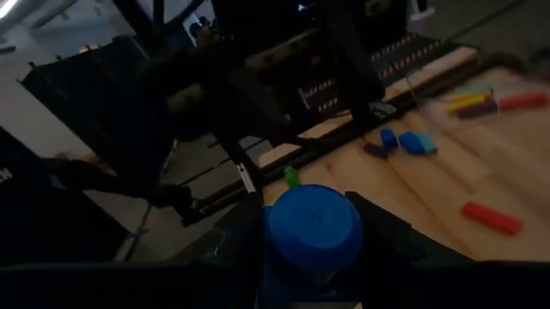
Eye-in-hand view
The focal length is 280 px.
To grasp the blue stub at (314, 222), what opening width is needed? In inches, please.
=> Close to 1.0 inches.
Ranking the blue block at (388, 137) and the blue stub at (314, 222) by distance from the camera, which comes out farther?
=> The blue block.
